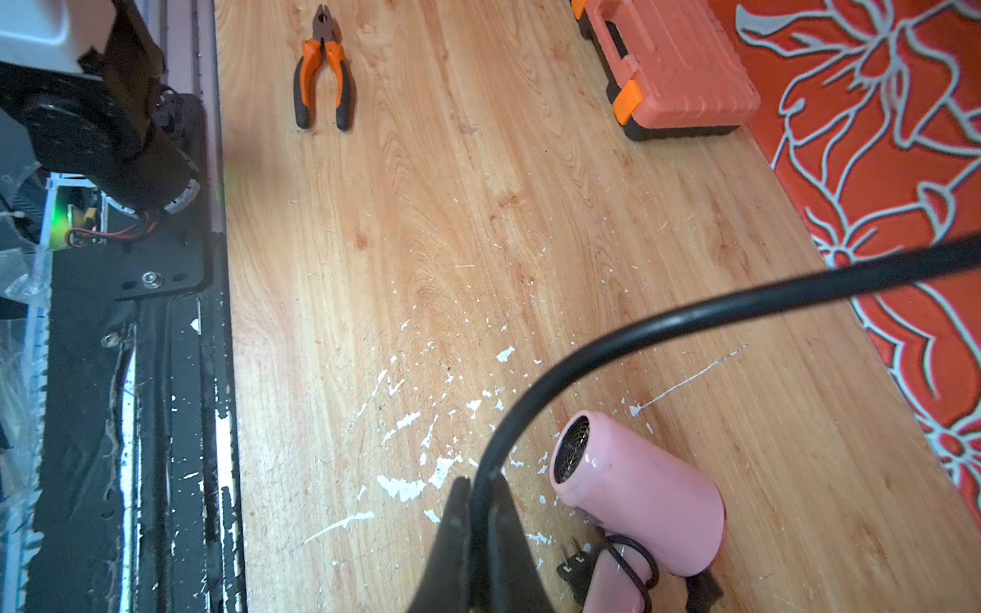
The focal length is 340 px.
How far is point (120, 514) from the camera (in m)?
0.238
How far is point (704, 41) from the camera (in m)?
0.478
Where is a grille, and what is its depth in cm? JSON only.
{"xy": [570, 452], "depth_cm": 28.3}
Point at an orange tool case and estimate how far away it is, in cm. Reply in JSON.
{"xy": [679, 90], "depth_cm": 43.4}
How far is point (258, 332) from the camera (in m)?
0.295
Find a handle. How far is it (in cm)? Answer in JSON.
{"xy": [332, 49], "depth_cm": 39.0}
